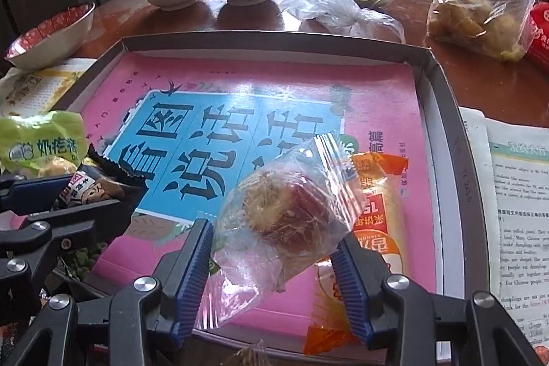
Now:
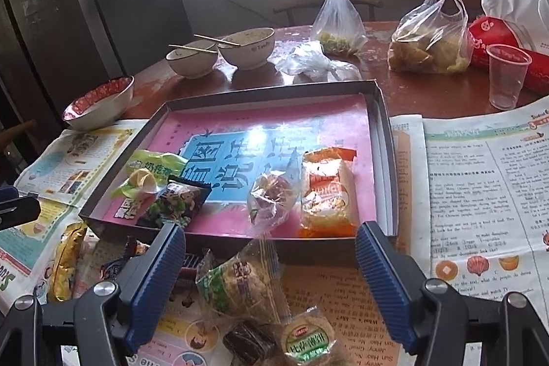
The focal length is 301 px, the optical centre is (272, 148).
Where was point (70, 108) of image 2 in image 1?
[18, 42]
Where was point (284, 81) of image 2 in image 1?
[289, 26]
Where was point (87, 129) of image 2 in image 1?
[31, 68]
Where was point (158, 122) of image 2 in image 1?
[109, 66]
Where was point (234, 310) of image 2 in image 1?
out of view
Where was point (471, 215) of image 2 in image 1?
[540, 283]
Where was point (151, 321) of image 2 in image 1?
on the gripper
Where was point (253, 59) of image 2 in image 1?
out of view
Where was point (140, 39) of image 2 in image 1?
out of view
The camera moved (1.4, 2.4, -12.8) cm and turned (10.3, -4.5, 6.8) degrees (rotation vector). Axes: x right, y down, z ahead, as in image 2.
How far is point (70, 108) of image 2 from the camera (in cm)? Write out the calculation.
In image 1: (18, 42)
Lens distortion: too large to triangulate
Depth ≈ 52.9 cm
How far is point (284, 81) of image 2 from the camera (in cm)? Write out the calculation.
In image 1: (289, 26)
Lens distortion: too large to triangulate
Depth ≈ 49.6 cm
